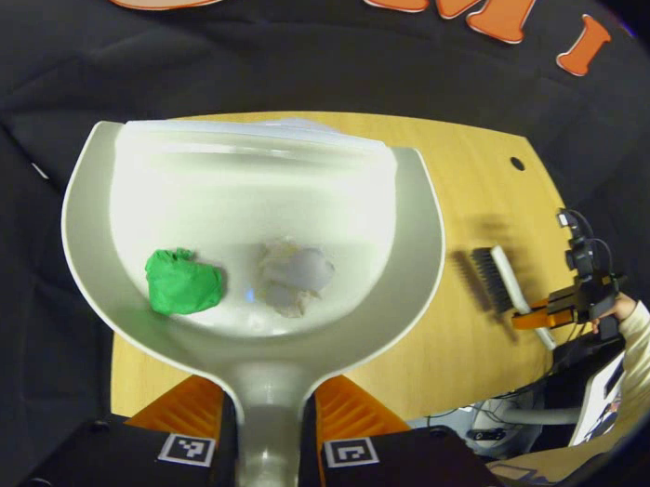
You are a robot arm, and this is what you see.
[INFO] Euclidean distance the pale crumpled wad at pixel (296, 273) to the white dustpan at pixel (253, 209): 4.6 cm.
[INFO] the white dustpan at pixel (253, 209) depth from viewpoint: 15.5 cm.
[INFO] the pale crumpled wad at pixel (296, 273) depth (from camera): 15.9 cm.
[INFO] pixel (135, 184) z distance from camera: 14.1 cm.
